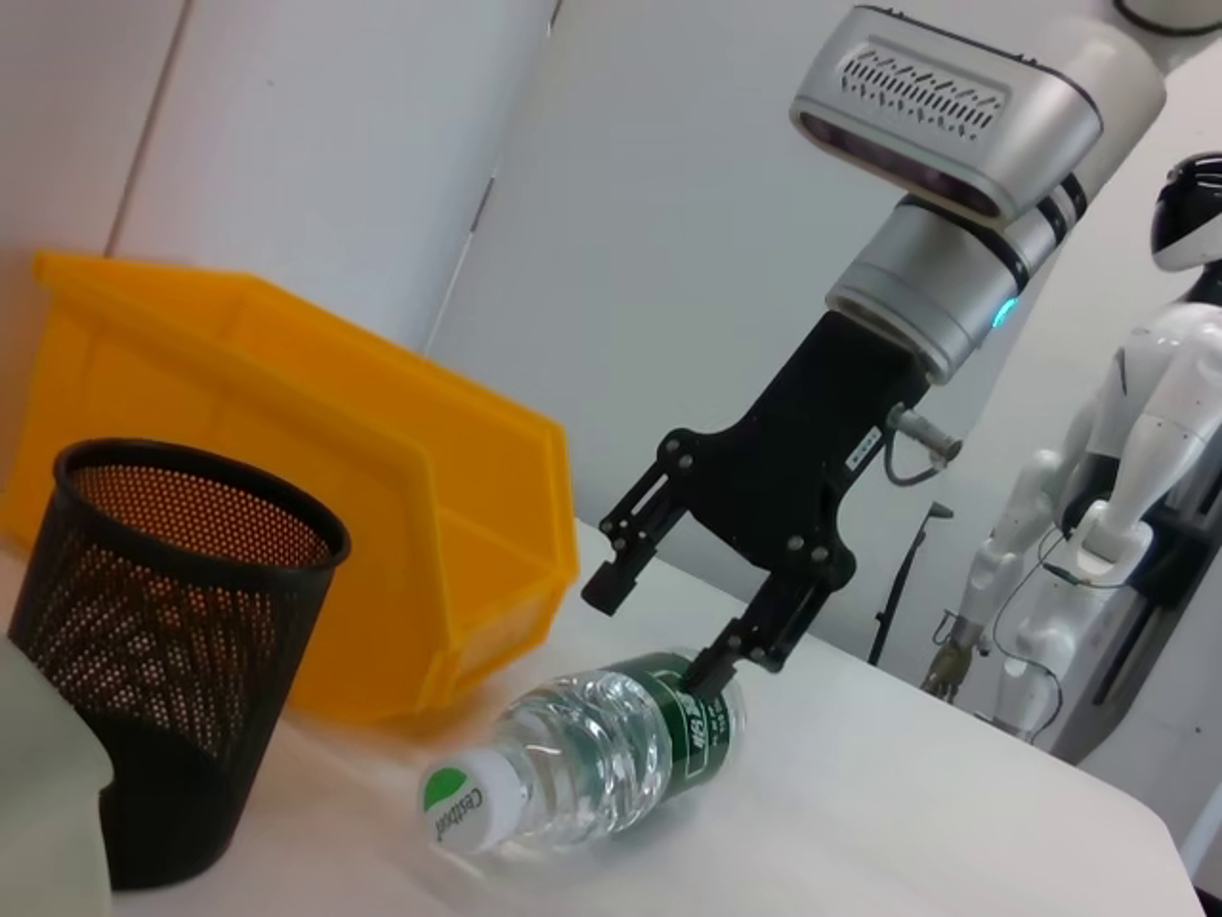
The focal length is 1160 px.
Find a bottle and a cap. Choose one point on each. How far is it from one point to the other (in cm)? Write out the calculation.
Bottle: pixel (583, 755), depth ~ 40.5 cm
Cap: pixel (472, 793), depth ~ 36.9 cm
Offset across the image ~ 3.5 cm
Depth offset = 40.5 - 36.9 = 3.6 cm
Distance = sqrt(offset across the image**2 + depth offset**2) = sqrt(3.5**2 + 3.6**2) = 5.0 cm
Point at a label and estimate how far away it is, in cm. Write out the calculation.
Location: (697, 725)
Opposite edges: (652, 654), (709, 777)
Apparent size = sqrt((709 - 652)**2 + (777 - 654)**2) = 136 px
Actual size ~ 5.3 cm
Depth = focal length * actual size / apparent size = 1160 * 5.3 / 136 = 45.2 cm
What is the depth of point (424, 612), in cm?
41.3
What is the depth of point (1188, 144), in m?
2.517
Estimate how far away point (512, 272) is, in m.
0.891
